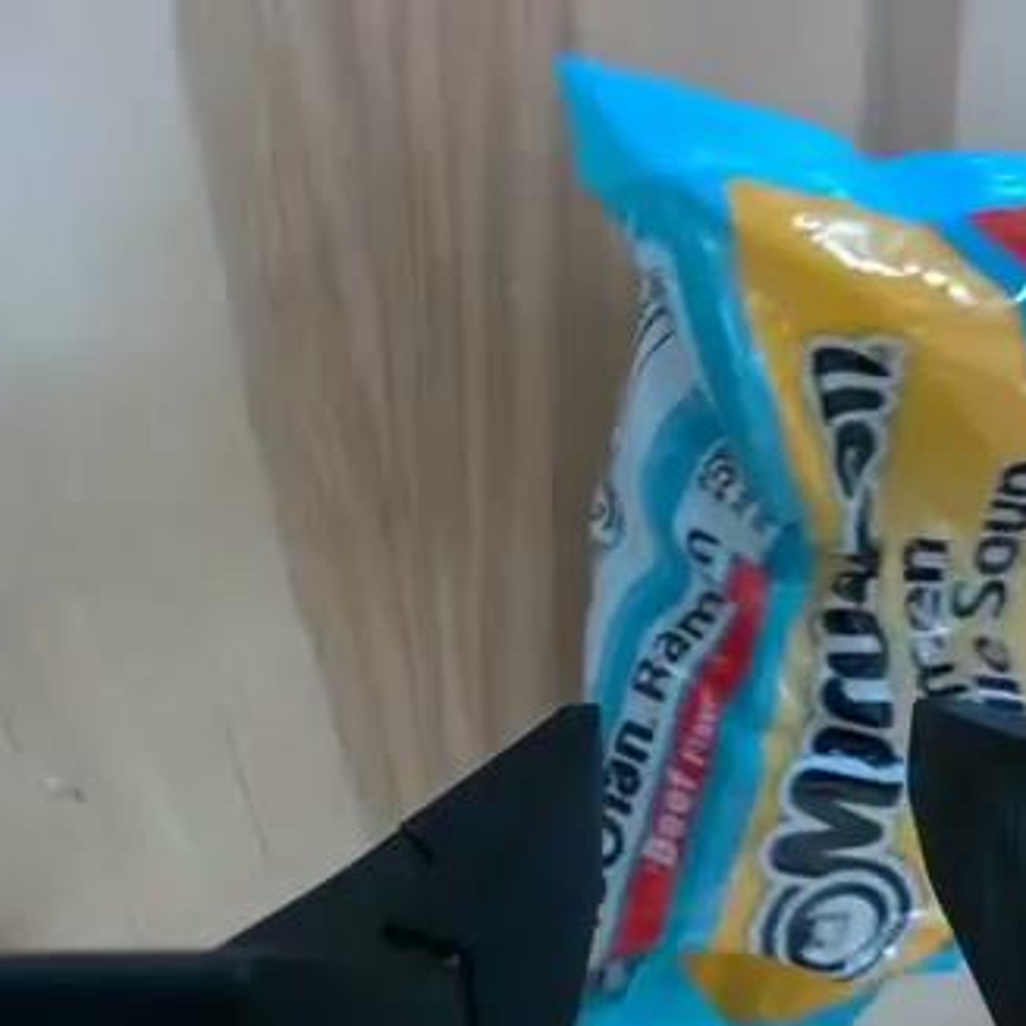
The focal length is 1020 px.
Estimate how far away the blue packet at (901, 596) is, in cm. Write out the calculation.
True size ≈ 10.9 cm
Opposite edges: (862, 1010), (944, 154)
Size in pixels = √((944 − 862)² + (1010 − 154)²) = 860 px
Distance from the camera = focal length × true size / size in pixels = 1020 × 10.9 / 860 = 12.9 cm
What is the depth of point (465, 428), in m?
0.14
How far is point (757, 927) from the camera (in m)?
0.12
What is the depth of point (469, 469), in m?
0.14
